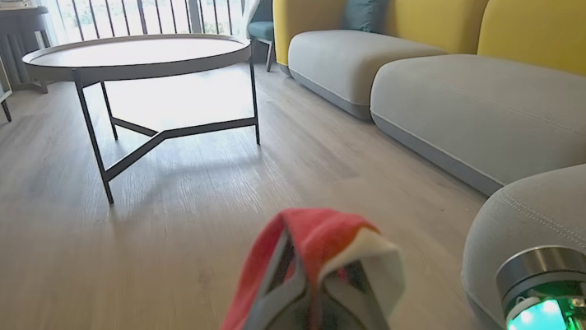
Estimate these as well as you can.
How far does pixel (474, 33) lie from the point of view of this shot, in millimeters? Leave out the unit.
1972

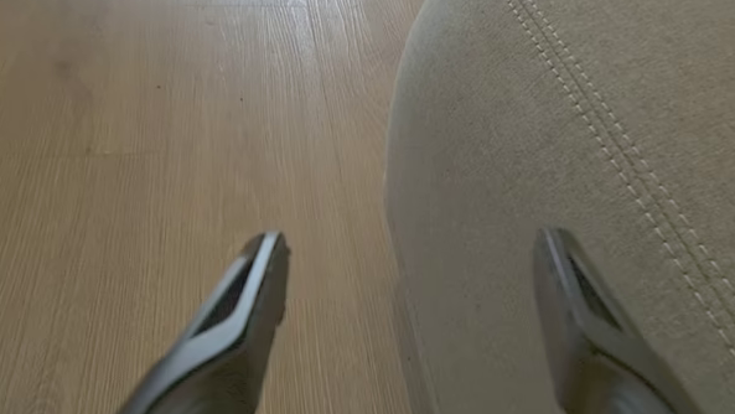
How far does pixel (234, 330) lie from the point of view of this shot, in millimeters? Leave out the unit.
91

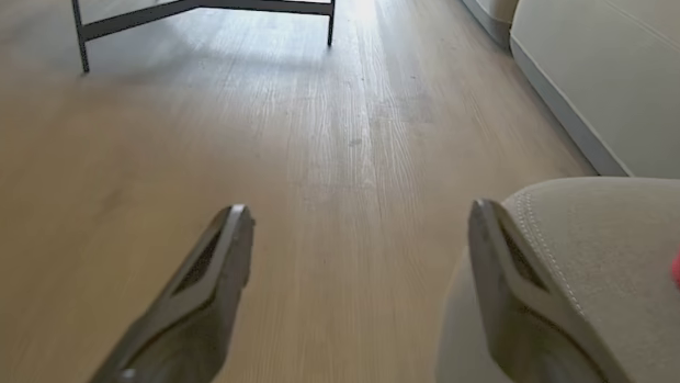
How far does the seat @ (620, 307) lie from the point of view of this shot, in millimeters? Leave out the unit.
341

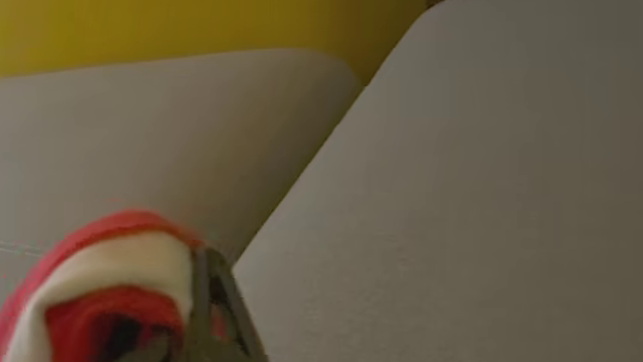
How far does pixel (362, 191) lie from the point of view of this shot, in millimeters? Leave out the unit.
496

